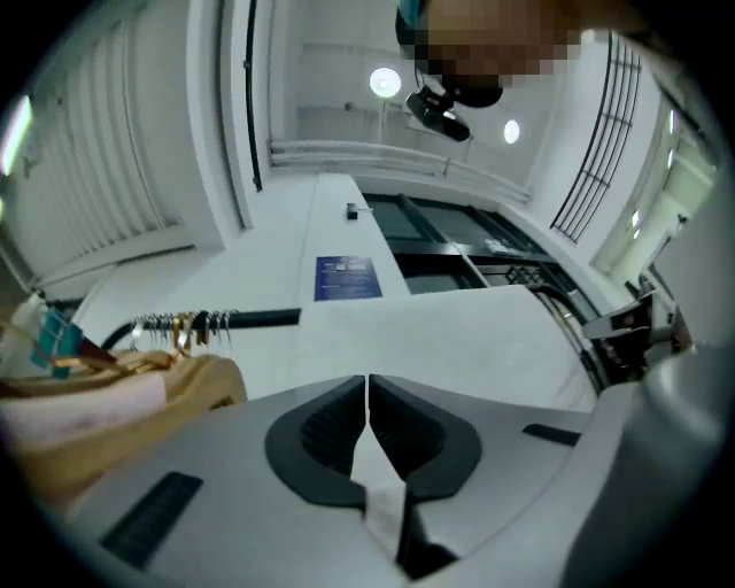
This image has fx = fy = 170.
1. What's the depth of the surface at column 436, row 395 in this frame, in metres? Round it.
0.08
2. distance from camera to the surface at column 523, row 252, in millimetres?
2047
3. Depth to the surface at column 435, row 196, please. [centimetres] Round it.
319
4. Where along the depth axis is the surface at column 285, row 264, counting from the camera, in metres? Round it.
0.86
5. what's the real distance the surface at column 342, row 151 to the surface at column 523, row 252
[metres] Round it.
3.33
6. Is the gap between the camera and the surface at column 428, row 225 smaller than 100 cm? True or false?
false
